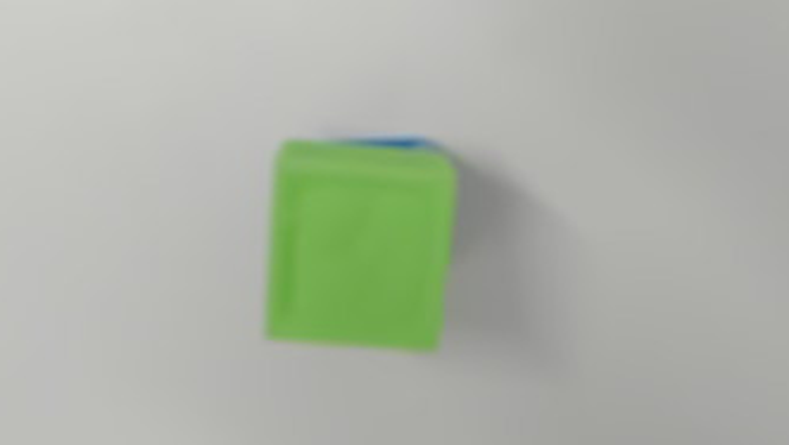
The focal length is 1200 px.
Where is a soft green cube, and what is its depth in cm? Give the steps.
Location: (362, 234)
Endpoints: (274, 239), (450, 249)
Size in the image = sqrt((450 - 274)^2 + (249 - 239)^2) = 176 px
Physical size ≈ 5.3 cm
Depth = focal length * physical size / size in the image = 1200 * 5.3 / 176 = 36.1 cm
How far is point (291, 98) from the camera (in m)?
0.451
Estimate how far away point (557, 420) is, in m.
0.484
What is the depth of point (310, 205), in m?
0.356
